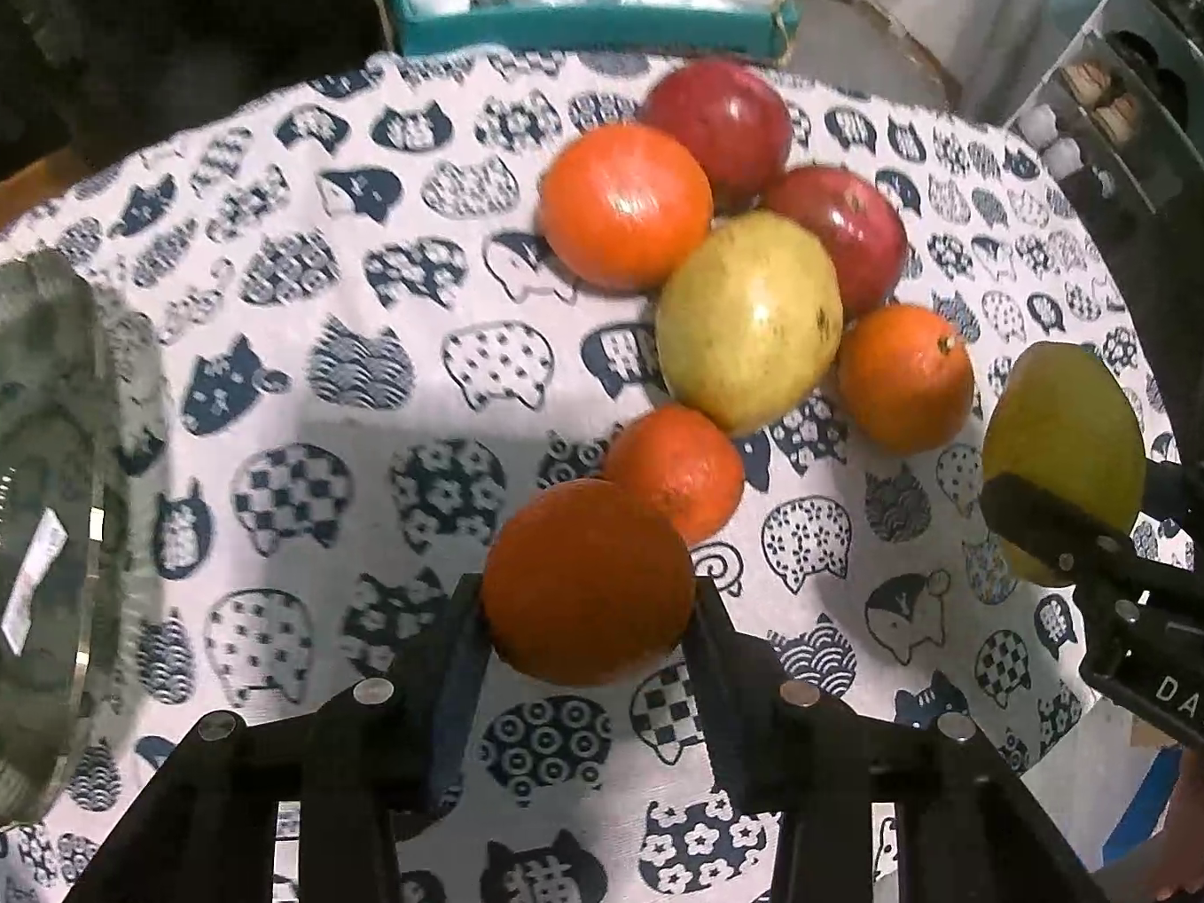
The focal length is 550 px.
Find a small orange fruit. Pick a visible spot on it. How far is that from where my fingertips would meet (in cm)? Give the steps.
Where the fingertips would meet: pixel (581, 589), depth: about 13.1 cm
Small orange fruit: pixel (672, 455), depth: about 15.6 cm
Ahead = object depth - fingertip depth = 15.6 - 13.1 = 2.5 cm
Right of the fingertips: about 2.6 cm
Down from the fingertips: about -3.3 cm
Straight-line distance = sqrt(ahead^2 + right^2 + down^2) = sqrt(2.5^2 + 2.6^2 + (-3.3)^2) = 4.9 cm
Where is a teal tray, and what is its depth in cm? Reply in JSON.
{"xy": [761, 35], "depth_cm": 35.7}
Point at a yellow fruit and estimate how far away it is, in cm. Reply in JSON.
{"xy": [751, 311], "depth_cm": 15.4}
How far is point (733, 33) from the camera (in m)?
0.353
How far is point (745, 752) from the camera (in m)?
0.063
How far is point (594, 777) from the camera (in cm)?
15.0
